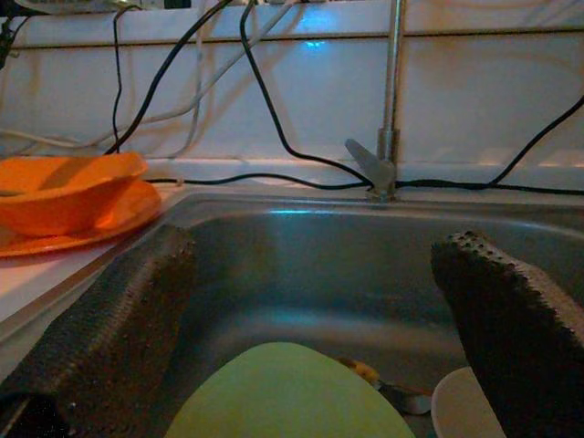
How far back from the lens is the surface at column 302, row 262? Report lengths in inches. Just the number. 18.6
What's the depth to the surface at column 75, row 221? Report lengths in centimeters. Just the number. 36.2
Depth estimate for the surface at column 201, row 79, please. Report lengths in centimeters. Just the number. 48.8
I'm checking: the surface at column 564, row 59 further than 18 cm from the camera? yes
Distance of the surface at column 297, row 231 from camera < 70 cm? yes
